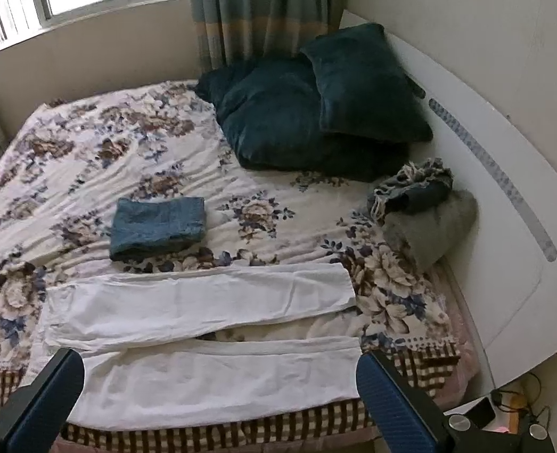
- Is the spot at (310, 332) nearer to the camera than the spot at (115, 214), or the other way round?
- The spot at (310, 332).
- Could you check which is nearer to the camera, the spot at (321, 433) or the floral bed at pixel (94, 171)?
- The spot at (321, 433).
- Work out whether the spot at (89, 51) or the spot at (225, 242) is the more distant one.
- The spot at (89, 51).
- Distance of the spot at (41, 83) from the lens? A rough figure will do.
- About 1580 millimetres.
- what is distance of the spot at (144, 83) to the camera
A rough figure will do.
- About 1808 millimetres.
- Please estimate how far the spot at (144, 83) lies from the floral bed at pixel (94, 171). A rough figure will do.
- About 989 millimetres.
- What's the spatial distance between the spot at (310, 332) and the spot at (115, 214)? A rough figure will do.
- About 680 millimetres.
